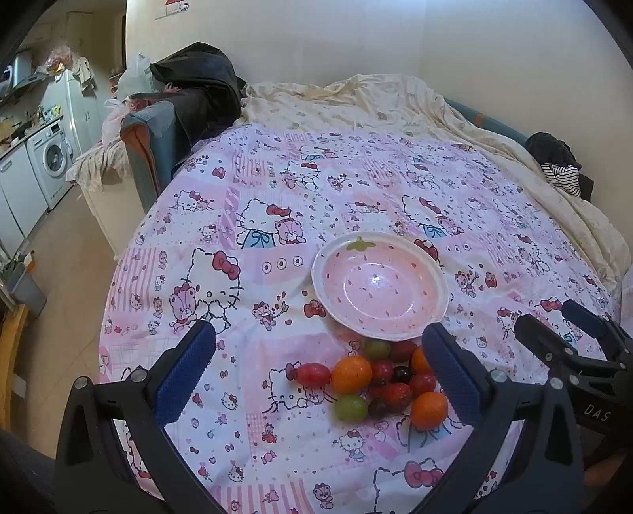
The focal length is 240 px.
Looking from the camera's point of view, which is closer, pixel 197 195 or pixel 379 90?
pixel 197 195

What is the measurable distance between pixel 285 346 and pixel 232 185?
339 millimetres

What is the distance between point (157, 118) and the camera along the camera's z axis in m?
0.37

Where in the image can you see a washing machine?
(51,161)

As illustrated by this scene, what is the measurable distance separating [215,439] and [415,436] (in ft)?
0.64

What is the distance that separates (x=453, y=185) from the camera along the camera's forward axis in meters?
0.59

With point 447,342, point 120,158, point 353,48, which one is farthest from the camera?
point 353,48

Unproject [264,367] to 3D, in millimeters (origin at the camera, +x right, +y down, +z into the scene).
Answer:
(-56, 120, 232)

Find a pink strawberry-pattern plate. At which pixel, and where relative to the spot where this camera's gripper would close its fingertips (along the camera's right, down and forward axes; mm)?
[435, 277], offset (180, 2, 212)

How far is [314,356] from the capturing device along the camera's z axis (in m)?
0.25

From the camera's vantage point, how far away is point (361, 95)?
118.5 cm

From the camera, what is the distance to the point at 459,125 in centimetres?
100.6

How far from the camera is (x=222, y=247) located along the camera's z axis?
336mm

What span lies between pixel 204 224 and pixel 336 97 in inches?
49.87

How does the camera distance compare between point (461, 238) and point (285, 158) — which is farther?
point (285, 158)

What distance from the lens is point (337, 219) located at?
1.420ft

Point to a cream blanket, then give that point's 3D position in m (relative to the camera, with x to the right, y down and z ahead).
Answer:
[375, 102], at (0.331, -0.870, 1.182)

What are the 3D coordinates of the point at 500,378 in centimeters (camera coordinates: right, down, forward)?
(6.2, 4.3, 5.7)

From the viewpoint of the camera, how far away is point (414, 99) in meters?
1.20

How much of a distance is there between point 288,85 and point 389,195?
4.024 feet
